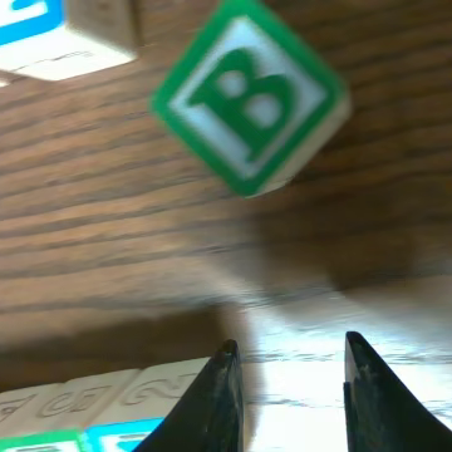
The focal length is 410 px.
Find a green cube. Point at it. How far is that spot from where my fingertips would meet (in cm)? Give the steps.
Where the fingertips would meet: pixel (280, 373), depth: about 9.5 cm
Green cube: pixel (250, 101), depth: about 8.0 cm
Forward = object depth - fingertip depth = 8.0 - 9.5 = -1.5 cm
Right of the fingertips: about -0.6 cm
Down from the fingertips: about -5.9 cm
Distance = sqrt(forward^2 + right^2 + down^2) = sqrt((-1.5)^2 + (-0.6)^2 + (-5.9)^2) = 6.1 cm
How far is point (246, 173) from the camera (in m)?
0.082
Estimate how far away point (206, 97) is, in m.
0.081
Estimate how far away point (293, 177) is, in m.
0.111
